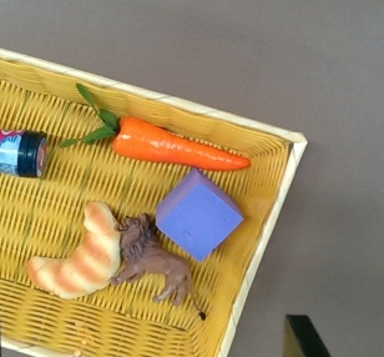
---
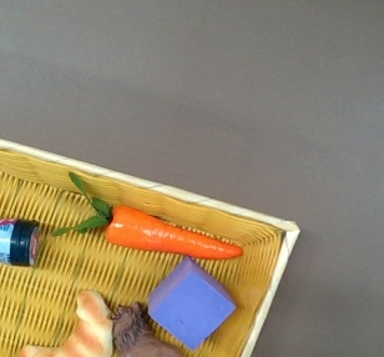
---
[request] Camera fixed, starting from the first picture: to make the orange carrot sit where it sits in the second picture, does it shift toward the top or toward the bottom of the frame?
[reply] toward the bottom
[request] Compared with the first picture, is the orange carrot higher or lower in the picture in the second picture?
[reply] lower
